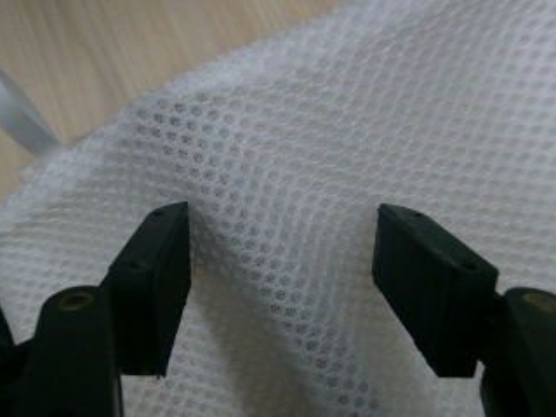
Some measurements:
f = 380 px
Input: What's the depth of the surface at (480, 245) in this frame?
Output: Estimated at 11.9 cm.
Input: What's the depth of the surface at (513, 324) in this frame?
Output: Estimated at 6.4 cm.
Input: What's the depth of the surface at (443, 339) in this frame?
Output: Estimated at 7.3 cm.
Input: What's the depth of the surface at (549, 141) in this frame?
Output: Estimated at 13.7 cm.
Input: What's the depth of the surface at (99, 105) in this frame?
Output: Estimated at 15.0 cm.
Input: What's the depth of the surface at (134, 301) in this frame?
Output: Estimated at 6.5 cm.
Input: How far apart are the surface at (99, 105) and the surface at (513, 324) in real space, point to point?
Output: approx 15.3 cm
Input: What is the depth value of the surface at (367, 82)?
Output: Estimated at 13.1 cm.
